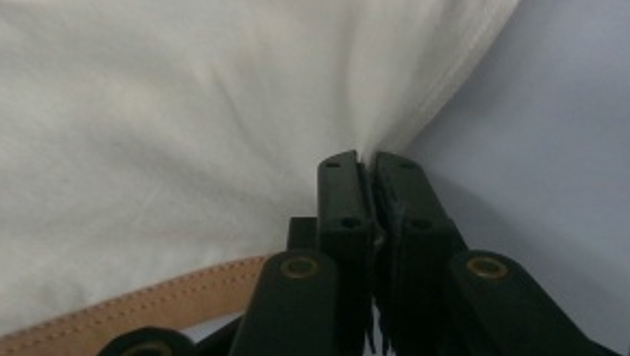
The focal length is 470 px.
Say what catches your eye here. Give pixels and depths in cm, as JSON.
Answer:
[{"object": "bag", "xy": [185, 72], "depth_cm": 13.2}, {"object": "strap", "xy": [55, 341], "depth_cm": 10.2}]

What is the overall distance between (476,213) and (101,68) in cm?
11.2

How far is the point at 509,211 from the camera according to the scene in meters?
0.112

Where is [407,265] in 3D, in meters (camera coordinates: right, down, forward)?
(0.015, 0.014, 0.077)

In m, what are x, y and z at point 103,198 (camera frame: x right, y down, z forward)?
(-0.055, 0.005, 0.122)

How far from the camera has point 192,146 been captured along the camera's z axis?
12.4cm

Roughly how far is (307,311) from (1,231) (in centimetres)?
10.1

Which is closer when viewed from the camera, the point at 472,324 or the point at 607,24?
the point at 472,324

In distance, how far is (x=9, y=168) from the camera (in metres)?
0.129

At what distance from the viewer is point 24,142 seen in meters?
0.132

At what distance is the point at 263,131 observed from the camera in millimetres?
123

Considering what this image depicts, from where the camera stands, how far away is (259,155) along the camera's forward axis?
0.399 feet

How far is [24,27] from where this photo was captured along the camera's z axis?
0.145 meters

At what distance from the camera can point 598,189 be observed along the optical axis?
11.1 centimetres

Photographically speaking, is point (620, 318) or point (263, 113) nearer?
point (620, 318)

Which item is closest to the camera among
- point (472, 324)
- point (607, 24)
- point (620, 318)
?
point (472, 324)

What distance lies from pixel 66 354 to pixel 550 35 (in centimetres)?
14.1

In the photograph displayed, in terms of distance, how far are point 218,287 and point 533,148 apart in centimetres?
8.3
